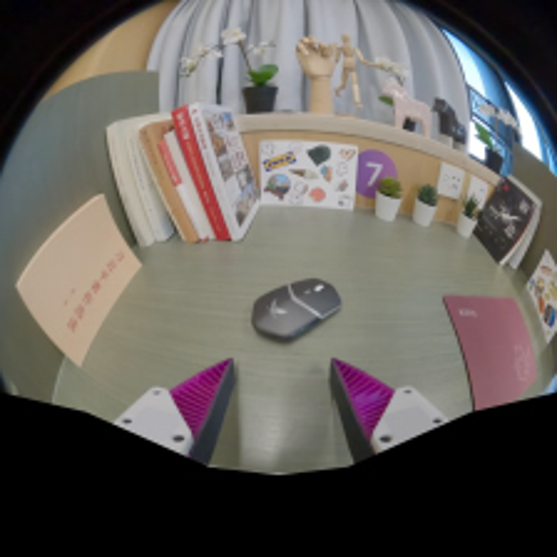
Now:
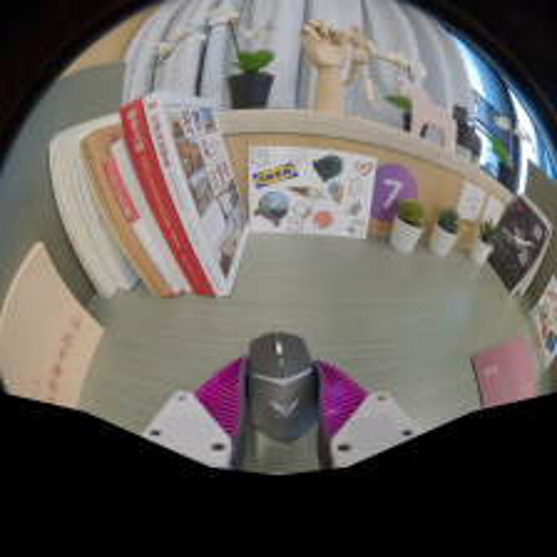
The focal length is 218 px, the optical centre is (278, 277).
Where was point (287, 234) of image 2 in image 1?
[289, 206]
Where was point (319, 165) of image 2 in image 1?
[312, 153]
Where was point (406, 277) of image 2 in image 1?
[383, 236]
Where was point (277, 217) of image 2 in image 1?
[281, 193]
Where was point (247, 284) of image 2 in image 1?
[255, 235]
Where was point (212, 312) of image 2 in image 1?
[228, 250]
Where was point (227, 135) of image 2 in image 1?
[243, 132]
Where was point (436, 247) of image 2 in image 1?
[418, 219]
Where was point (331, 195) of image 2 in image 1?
[323, 175]
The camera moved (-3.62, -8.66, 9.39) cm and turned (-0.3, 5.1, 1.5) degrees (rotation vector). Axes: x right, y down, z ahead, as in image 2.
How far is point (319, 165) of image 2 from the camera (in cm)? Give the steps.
Same point in image 1: (312, 153)
Lens distortion: too large to triangulate
Estimated depth ≈ 31.1 cm
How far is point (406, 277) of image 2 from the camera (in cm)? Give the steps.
Same point in image 1: (383, 236)
Lens distortion: too large to triangulate
Estimated depth ≈ 30.2 cm
